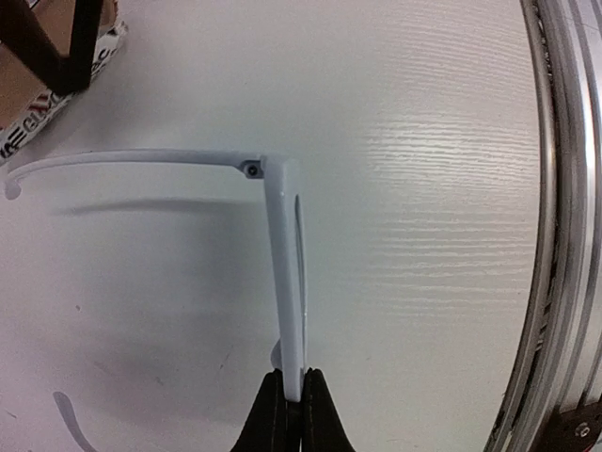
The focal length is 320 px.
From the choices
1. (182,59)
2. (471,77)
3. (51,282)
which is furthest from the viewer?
(51,282)

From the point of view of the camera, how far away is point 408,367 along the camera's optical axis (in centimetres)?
18.5

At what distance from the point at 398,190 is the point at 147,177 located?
0.517 ft

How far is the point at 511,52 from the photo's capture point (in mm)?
160

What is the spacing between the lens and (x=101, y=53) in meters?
0.151

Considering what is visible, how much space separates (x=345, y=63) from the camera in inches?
6.88

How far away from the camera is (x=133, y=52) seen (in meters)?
0.190

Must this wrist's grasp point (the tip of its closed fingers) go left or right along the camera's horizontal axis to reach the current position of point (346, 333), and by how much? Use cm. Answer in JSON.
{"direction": "right", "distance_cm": 3.4}

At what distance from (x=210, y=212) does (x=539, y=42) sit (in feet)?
0.846

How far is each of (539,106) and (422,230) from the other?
121mm

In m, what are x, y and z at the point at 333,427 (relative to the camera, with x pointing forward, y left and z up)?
(0.063, -0.009, -0.047)

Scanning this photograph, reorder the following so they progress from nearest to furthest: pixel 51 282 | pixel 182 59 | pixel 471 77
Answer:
pixel 471 77, pixel 182 59, pixel 51 282

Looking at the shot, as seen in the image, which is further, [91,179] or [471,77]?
[91,179]

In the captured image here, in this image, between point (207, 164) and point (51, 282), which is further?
point (51, 282)

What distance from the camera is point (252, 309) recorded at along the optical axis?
193mm

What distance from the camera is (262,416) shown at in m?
0.067

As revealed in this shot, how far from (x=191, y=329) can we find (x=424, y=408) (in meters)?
0.171

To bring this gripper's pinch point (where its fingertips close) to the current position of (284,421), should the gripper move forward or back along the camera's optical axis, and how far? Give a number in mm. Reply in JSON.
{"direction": "back", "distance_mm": 24}

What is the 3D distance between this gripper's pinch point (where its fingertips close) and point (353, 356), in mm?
108

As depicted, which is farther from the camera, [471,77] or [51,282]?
[51,282]

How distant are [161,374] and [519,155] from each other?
290mm

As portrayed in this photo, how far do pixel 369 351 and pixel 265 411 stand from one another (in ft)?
0.442

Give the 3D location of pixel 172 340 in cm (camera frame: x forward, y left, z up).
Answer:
(20.3, 8.3, -8.3)

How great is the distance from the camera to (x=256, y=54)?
18.0 cm

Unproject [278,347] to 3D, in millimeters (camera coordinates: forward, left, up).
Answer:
(193, 8, -81)

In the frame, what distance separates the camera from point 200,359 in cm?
20.1

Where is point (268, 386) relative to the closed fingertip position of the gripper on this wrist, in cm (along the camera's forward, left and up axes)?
(-1.2, 0.6, 0.7)
